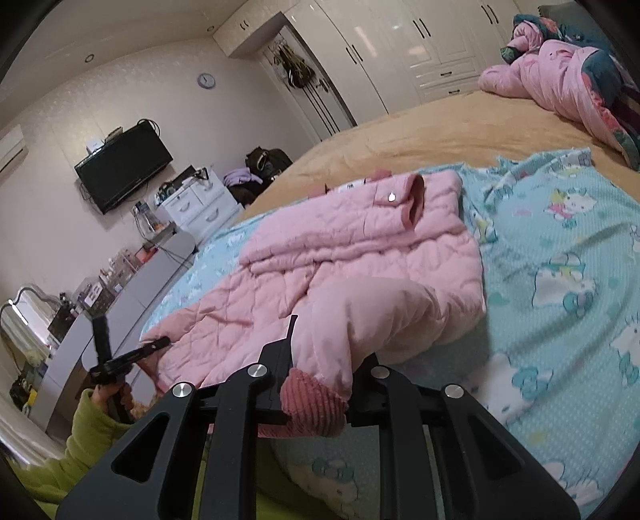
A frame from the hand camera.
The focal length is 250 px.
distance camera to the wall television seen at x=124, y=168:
1.4 metres
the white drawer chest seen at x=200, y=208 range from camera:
1.7 metres
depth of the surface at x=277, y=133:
2.9 metres
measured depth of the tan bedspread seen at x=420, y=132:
0.9 metres
